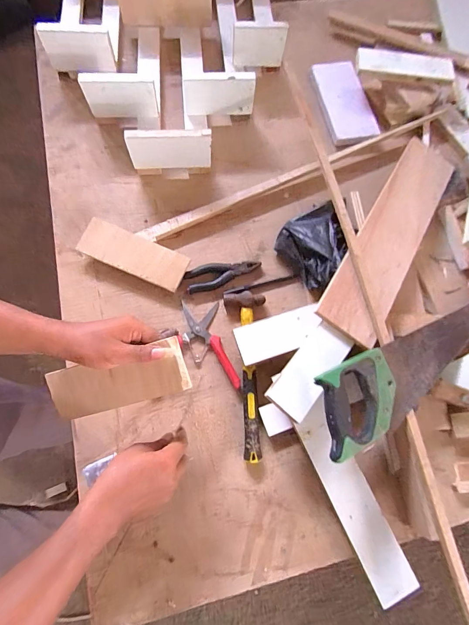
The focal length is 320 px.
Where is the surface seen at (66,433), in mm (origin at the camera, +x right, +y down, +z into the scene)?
(-432, 311, 827)

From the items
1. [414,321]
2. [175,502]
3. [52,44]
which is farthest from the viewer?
[52,44]

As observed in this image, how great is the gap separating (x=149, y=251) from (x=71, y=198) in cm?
20.8

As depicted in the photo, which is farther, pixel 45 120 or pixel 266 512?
pixel 45 120

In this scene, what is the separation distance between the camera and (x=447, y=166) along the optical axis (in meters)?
0.68

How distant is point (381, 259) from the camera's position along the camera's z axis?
0.57 meters

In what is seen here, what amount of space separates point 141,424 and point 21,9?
211.6cm

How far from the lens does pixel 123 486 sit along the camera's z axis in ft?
1.24

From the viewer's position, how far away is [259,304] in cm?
58.6

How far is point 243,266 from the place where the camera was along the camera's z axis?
2.012ft

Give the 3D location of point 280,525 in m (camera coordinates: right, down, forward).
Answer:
(0.073, 0.333, 0.504)

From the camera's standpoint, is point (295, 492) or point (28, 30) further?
point (28, 30)

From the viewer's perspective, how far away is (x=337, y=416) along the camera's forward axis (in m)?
0.44

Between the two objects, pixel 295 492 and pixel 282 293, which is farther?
pixel 282 293

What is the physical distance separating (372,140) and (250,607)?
140.5 centimetres

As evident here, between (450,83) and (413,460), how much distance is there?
80.9cm

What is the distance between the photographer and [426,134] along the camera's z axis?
28.57 inches

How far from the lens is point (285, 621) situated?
103.0 centimetres

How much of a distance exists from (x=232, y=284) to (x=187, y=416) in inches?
9.81

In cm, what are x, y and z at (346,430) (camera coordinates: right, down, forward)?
(15.1, 15.9, 43.4)

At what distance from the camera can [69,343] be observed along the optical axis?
377 millimetres

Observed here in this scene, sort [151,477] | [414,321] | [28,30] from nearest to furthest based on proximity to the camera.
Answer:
[151,477] < [414,321] < [28,30]

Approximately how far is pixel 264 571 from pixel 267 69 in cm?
99.8
